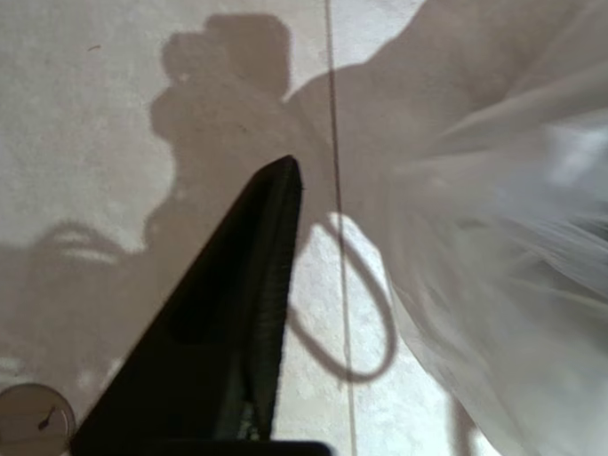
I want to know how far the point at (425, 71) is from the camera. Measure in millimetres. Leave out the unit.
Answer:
392
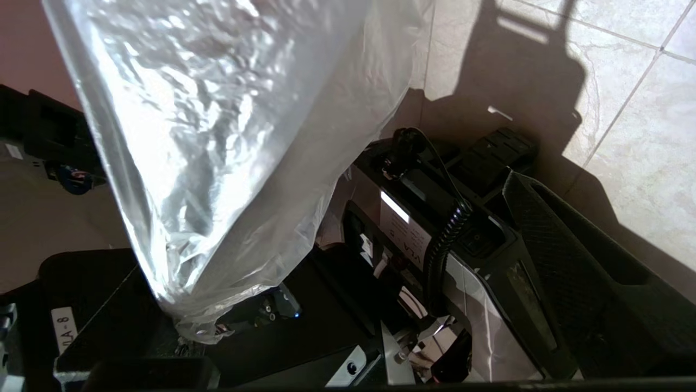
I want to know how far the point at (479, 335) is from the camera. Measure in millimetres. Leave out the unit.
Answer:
423
